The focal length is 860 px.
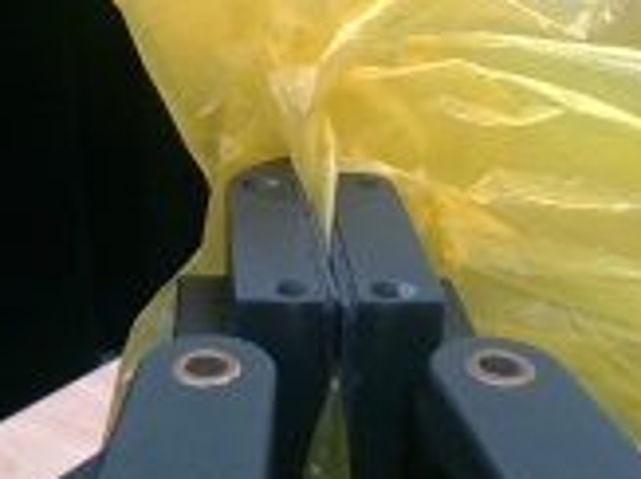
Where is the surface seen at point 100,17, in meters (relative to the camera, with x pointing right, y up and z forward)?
(-0.381, 0.384, 1.427)

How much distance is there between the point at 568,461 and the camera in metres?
0.064

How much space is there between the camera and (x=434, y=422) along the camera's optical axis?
73mm

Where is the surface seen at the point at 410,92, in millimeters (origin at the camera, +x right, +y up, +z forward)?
(14, 23, 136)

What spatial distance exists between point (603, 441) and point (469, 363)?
0.013 meters

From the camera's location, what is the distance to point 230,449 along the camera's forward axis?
63 millimetres

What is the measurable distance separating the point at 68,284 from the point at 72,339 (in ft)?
0.352

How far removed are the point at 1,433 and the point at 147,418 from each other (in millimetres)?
595

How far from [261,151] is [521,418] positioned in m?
0.069

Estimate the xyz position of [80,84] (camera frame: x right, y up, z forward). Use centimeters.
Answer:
(-42.3, 27.4, 145.8)

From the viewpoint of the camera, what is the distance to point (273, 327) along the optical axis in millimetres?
81

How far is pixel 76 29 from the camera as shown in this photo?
1.398m

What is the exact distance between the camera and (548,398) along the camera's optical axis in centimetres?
7.1

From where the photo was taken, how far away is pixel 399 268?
87 mm

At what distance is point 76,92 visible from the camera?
143.2 cm

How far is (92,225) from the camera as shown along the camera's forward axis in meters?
1.571

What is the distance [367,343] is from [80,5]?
143.2 cm
